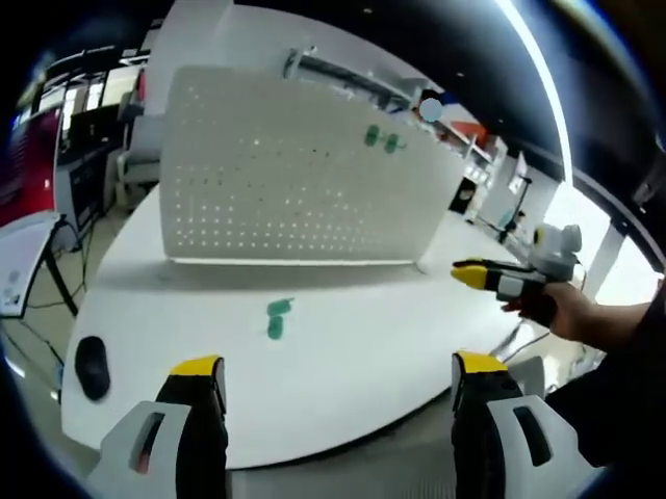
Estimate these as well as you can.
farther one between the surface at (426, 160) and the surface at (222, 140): The surface at (426, 160).
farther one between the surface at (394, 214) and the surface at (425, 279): The surface at (425, 279).
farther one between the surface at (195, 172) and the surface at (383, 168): The surface at (383, 168).
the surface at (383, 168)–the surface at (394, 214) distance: 135 mm.
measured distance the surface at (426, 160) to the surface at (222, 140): 441 mm.
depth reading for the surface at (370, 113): 353 mm.
